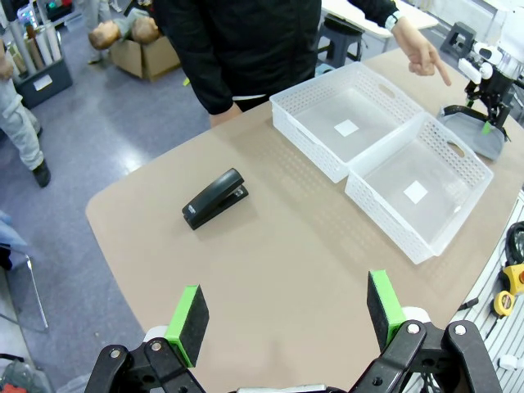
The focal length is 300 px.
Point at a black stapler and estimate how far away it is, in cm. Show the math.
Pixel: (214, 199)
Endpoints: (185, 220), (243, 178)
Size in pixels = sqrt((243 - 185)**2 + (220 - 178)**2) = 72 px
Physical size ~ 11.6 cm
Distance = focal length * physical size / size in pixels = 300 * 11.6 / 72 = 48.3 cm
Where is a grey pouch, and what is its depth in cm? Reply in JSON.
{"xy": [482, 137], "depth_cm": 61.6}
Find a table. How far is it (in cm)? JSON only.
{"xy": [286, 246], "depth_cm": 48.7}
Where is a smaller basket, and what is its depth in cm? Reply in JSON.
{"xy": [311, 135], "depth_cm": 52.3}
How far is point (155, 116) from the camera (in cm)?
190.7
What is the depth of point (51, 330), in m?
1.128
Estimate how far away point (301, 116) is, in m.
0.645
